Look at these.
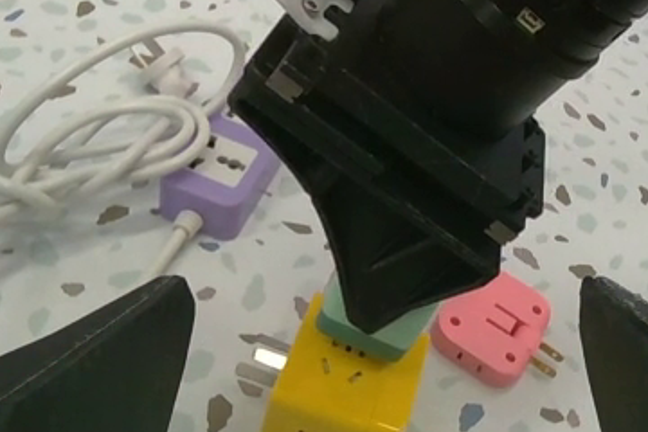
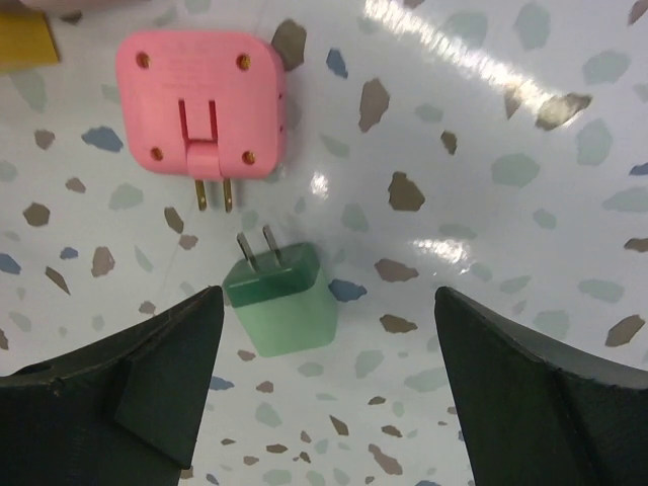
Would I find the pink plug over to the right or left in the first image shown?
right
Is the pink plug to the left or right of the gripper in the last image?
left
